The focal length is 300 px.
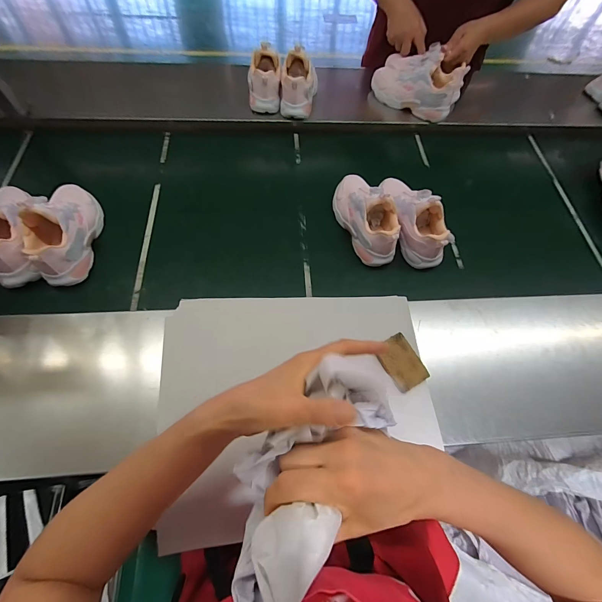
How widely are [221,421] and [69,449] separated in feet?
3.65

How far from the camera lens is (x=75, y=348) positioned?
992 mm

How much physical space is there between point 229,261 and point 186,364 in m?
0.24

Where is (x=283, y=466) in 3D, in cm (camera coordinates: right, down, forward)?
(-1.3, 12.3, 22.6)

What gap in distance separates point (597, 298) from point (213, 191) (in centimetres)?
80.8

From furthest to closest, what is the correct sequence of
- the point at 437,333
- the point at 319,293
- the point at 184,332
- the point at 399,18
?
the point at 399,18 > the point at 319,293 > the point at 437,333 > the point at 184,332

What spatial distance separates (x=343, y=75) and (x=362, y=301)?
1.00 metres

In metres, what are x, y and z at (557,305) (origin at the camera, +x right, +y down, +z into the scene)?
(0.470, 0.008, 0.556)

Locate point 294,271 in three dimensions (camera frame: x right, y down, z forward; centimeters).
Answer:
(-1.2, -5.8, 58.8)

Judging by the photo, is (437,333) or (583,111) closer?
(437,333)

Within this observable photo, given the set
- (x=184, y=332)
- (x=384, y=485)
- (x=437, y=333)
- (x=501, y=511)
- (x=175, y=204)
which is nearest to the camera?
(x=384, y=485)

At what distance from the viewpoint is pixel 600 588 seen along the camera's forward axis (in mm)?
243

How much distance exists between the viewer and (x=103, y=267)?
1.962 feet

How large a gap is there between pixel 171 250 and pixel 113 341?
66.5 cm

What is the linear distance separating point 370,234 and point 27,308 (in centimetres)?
64.3

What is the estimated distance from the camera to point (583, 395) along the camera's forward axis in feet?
1.68

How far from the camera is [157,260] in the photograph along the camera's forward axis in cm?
58.4

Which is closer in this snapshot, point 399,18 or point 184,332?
point 184,332

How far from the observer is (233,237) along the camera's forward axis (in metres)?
0.61

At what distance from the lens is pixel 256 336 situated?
0.45 meters

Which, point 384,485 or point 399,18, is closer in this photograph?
point 384,485

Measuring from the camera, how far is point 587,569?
0.25 meters

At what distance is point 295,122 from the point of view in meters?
0.78
